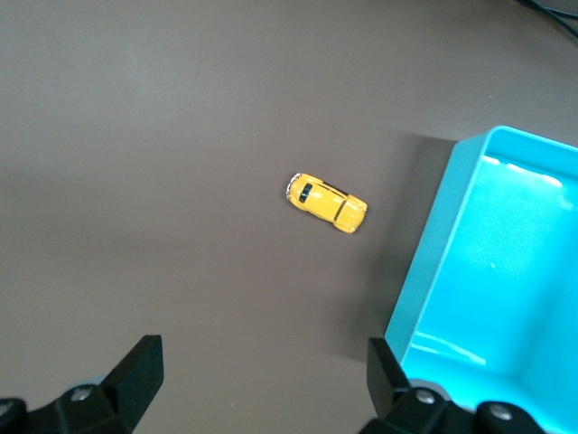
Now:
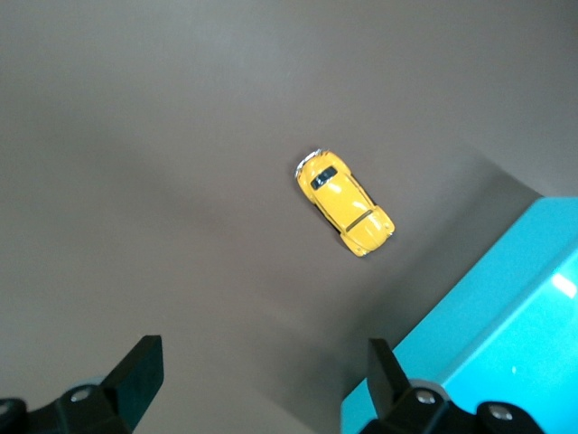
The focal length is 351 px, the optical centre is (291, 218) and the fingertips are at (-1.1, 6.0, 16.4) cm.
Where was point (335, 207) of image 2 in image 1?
[321, 208]
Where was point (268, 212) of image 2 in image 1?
[280, 229]
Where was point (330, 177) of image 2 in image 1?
[310, 189]
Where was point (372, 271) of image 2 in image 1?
[365, 238]
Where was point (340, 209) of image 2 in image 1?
[325, 208]
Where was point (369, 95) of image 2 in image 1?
[312, 125]
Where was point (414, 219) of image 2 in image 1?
[377, 193]
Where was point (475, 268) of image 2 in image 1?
[434, 207]
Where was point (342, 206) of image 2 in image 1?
[325, 205]
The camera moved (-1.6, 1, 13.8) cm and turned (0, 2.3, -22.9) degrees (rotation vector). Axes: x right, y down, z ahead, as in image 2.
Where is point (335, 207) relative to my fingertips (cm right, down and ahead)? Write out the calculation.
Same point in image 1: (321, 208)
Lens distortion: small
Without the rotation = (321, 208) rotated by (0, -2.3, 22.9) degrees = (309, 218)
Parallax in x = 309 − 335 = -26 px
Pixels from centre = 309 − 291 = 18 px
Depth = (focal length × move right − pixels from centre × move ahead) / parallax = (351 × (-1.6) − 18 × 13.8) / (-26) = (-561.6 − 248.4) / (-26) = -810 / (-26) = 31.2 cm
Right of the camera = (x − centre x) × depth / focal length = (335 − 291) × 31.2 / 351 = 3.9 cm
Down from the camera = (y − centre y) × depth / focal length = (207 − 218) × 31.2 / 351 = -1.0 cm
From the fingertips = (right, down, depth) − fingertips = (3.9, -1.0, 31.2) − (-1.1, 6.0, 16.4) = (5.0, -7.0, 14.8) cm
Would closing now pinch that exact spot? no
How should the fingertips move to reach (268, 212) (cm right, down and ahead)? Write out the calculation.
Same point in image 1: (280, 229)
Lens distortion: small
Without the rotation = (280, 229) rotated by (0, -2.3, 22.9) degrees = (263, 221)
Parallax in y = 221 − 212 = 9 px, too small to triangulate
Depth ≈ 34.8 cm
Right of the camera = (x − centre x) × depth / focal length = (268 − 291) × 34.8 / 351 = -2.3 cm
Down from the camera = (y − centre y) × depth / focal length = (212 − 218) × 34.8 / 351 = -0.6 cm
From the fingertips = (right, down, depth) − fingertips = (-2.3, -0.6, 34.8) − (-1.1, 6.0, 16.4) = (-1.2, -6.6, 18.4) cm
Would closing now pinch that exact spot? no
